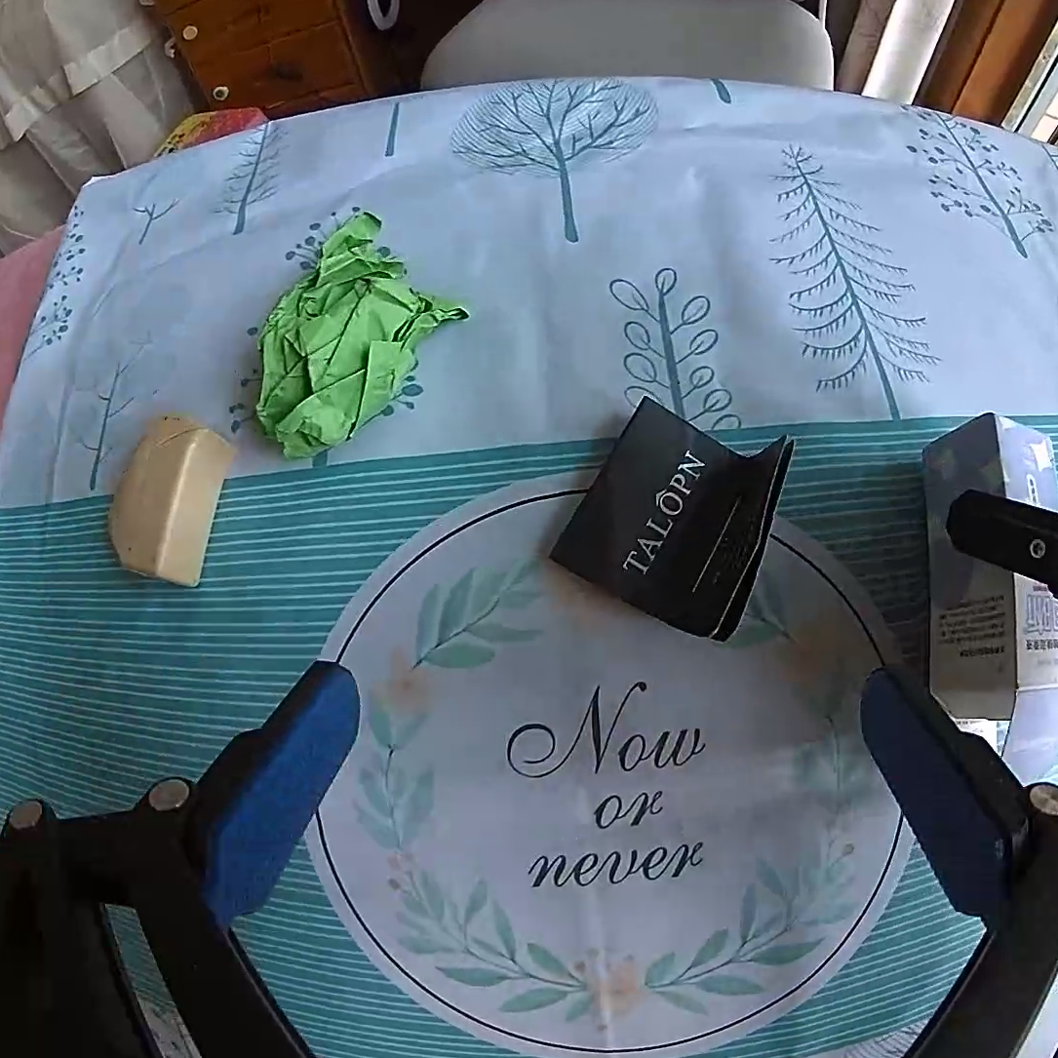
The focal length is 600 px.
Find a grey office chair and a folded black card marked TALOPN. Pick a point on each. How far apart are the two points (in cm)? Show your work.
Grey office chair: pixel (635, 14), depth ≈ 56.2 cm
Folded black card marked TALOPN: pixel (678, 527), depth ≈ 17.7 cm
Difference in the image plane ≈ 60.7 cm
Depth difference = 56.2 - 17.7 = 38.5 cm
Distance = sqrt(difference in the image plane^2 + depth difference^2) = sqrt(60.7^2 + 38.5^2) = 71.9 cm
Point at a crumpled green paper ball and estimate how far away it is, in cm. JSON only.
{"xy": [338, 335], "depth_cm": 16.3}
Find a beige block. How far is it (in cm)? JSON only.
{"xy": [168, 496], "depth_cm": 16.3}
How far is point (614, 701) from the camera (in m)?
0.169
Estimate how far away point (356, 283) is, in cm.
16.8
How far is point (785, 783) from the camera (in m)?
0.160
